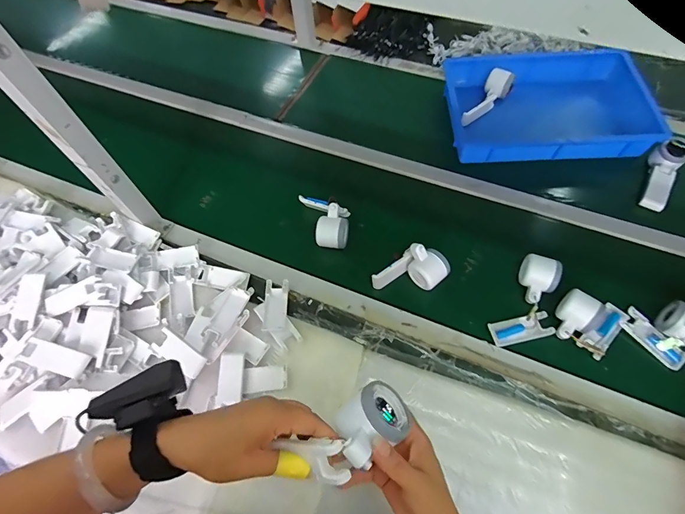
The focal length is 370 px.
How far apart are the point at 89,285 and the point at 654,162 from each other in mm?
1106

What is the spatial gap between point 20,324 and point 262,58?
35.21 inches

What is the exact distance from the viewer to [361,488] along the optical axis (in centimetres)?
51.3

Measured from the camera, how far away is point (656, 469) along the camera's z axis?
1.649 feet

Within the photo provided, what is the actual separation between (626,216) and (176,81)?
1260mm

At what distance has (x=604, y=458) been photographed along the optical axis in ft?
1.702

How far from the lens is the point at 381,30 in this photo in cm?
105.1

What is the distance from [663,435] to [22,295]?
1042 millimetres

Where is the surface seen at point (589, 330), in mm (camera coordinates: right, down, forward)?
(398, 119, 587)

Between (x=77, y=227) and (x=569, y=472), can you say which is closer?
(x=569, y=472)

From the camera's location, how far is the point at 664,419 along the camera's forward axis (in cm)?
53.9

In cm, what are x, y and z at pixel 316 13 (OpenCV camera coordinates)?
(-7.5, -70.4, 108.2)

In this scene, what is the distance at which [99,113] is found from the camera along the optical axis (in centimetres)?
93.7

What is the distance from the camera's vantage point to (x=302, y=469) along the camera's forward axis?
12.80 inches

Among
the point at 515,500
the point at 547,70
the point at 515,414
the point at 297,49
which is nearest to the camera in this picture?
the point at 515,500

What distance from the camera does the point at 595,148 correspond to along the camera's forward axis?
30.11 inches

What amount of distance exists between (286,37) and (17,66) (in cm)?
76.3

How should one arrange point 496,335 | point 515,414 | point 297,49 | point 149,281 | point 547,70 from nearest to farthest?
point 515,414
point 496,335
point 149,281
point 547,70
point 297,49

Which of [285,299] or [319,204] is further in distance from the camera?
[319,204]

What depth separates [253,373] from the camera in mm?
593

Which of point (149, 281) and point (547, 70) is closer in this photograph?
point (149, 281)

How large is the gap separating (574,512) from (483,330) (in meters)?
0.270

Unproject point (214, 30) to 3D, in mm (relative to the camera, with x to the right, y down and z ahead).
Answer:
(-384, -678, 1126)
